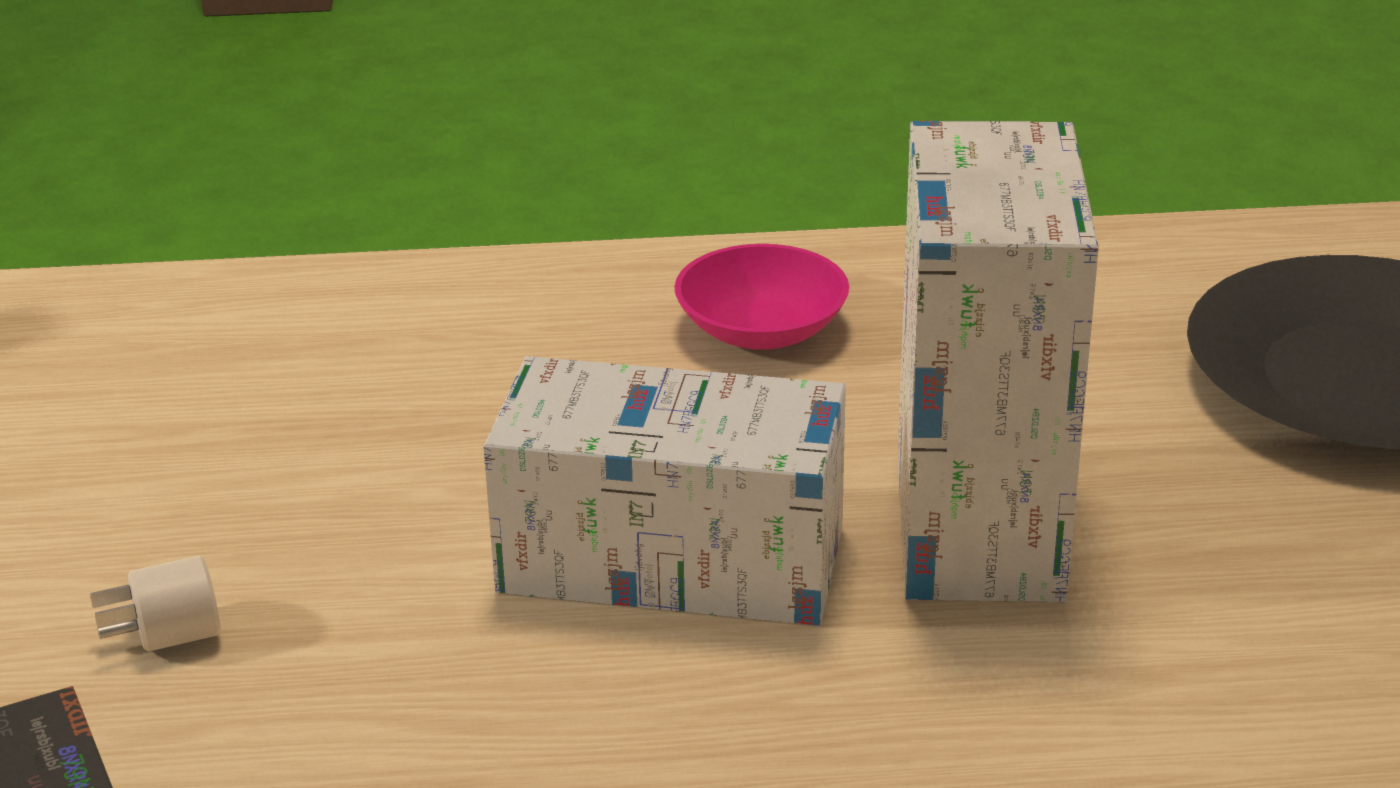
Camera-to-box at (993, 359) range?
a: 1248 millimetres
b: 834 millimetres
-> b: 834 millimetres
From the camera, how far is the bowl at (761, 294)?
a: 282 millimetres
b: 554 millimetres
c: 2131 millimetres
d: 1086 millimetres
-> d: 1086 millimetres
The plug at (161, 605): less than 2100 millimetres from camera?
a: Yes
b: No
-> a: Yes
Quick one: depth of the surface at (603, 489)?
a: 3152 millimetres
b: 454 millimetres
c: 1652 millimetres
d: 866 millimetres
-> d: 866 millimetres
